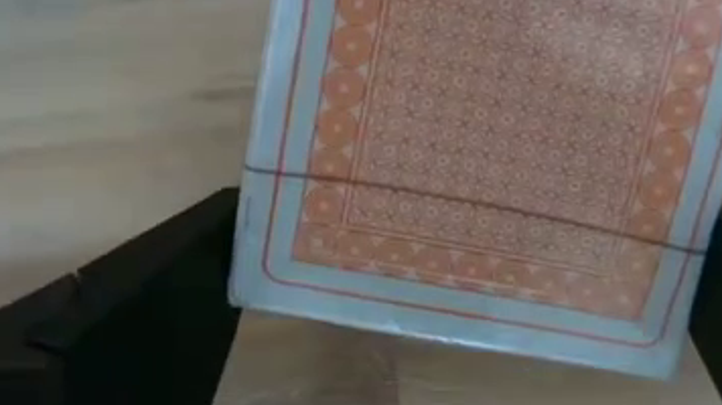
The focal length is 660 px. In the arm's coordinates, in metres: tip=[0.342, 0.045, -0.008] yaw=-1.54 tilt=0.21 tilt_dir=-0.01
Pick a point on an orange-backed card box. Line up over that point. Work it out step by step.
Orange-backed card box: at (532, 41)
Spot straight below the gripper: (464, 221)
Gap right in the image: about 0.007 m
Gap up in the image: about 0.031 m
Image right, in the arm's axes = (cos(yaw), sin(yaw)) = (cos(-1.54), sin(-1.54)) = (0.031, -1.000)
Image up, in the arm's axes = (-sin(yaw), cos(yaw)) = (1.000, 0.031)
Move = gap right * image right + gap up * image up = 0.007 * (0.031, -1.000) + 0.031 * (1.000, 0.031) = (0.031, -0.006) m
New position = tip + move = (0.342, 0.045) + (0.031, -0.006) = (0.373, 0.039) m
Distance to move = sqrt(0.031^2 + (-0.006)^2) = 0.032 m
Lined up before moving (within 0.02 m)? 0.032 >= 0.02, so no
